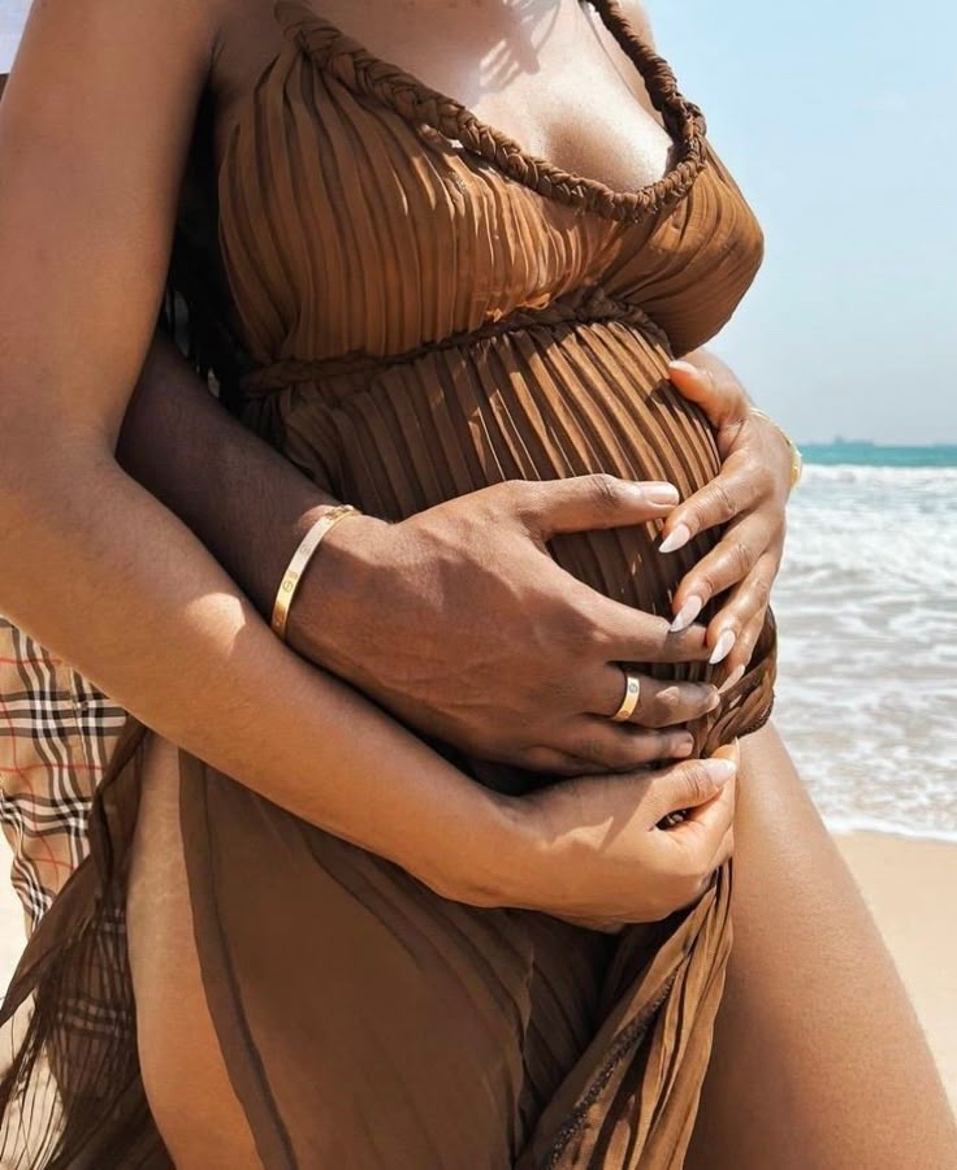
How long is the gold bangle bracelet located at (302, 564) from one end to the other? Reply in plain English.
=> Estimated 2.4 in.
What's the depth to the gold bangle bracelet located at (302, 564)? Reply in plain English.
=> It's roughly 35.7 in from the lens.
